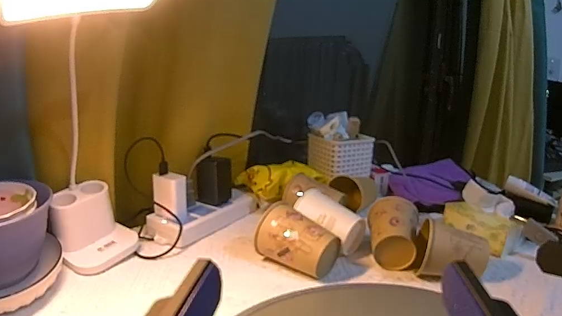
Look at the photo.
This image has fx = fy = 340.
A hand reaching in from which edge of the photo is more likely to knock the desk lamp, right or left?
left
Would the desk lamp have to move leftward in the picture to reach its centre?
no
